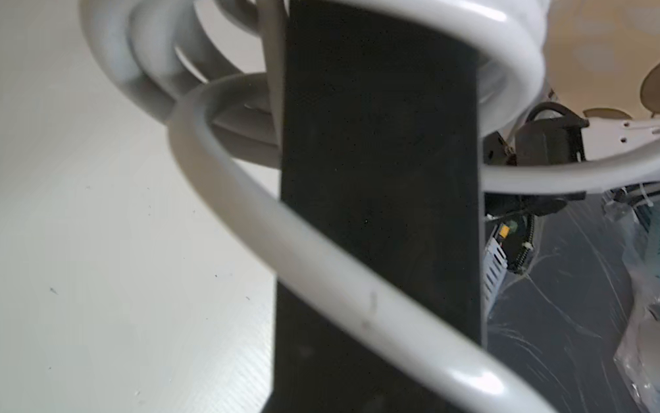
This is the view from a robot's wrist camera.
### Depth reading at the spot at pixel (86, 145)?
About 33.8 centimeters

### Depth reading at the strip seen at (380, 166)?
About 7.0 centimeters

### Depth reading at the spot at pixel (626, 80)?
About 63.8 centimeters

### Depth reading at the spot at pixel (635, 410)?
About 62.5 centimeters

### Depth reading at the spot at pixel (418, 236)?
About 6.9 centimeters

### Depth reading at the spot at pixel (179, 266)?
About 35.6 centimeters

